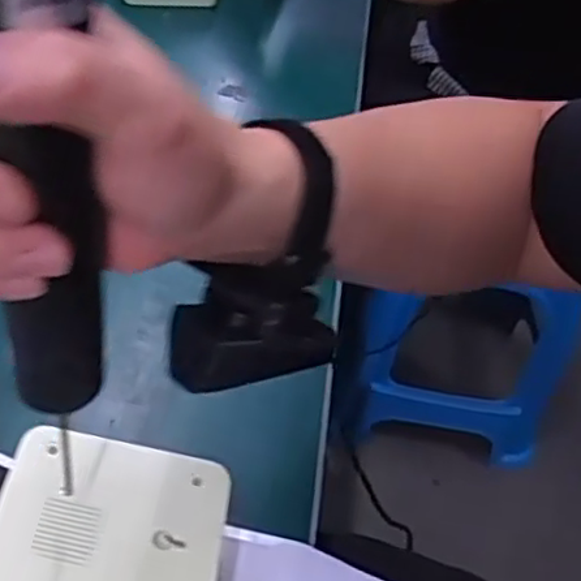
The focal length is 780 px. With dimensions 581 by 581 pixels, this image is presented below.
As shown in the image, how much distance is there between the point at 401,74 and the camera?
1.04 m

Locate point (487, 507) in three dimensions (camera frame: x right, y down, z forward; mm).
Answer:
(321, 354, 1402)

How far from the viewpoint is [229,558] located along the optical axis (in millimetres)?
410

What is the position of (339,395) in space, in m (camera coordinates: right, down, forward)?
(0.071, 0.157, 1.245)

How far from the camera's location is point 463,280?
1.318 ft

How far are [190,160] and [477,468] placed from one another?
49.39 inches

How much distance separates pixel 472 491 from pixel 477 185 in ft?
3.61

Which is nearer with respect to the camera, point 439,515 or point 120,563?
point 120,563

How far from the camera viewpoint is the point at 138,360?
48.0 centimetres

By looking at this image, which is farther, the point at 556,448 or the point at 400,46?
the point at 556,448

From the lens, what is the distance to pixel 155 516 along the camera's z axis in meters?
0.36

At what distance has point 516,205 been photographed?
0.39m

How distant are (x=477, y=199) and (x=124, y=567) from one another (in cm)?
23.1

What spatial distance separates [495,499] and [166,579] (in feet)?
3.75

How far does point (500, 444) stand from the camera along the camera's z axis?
1.33 metres

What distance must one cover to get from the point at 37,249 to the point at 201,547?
0.19m

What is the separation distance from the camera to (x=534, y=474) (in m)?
1.40

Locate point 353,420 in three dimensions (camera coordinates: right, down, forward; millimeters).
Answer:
(94, 199, 1277)

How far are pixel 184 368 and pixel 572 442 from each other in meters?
1.22

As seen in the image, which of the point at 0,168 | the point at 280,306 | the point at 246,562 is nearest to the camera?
the point at 0,168

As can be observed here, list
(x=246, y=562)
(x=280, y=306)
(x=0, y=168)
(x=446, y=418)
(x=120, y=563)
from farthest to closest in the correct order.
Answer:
(x=446, y=418) → (x=246, y=562) → (x=120, y=563) → (x=280, y=306) → (x=0, y=168)

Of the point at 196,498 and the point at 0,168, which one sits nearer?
the point at 0,168

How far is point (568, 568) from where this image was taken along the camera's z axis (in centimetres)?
141.2
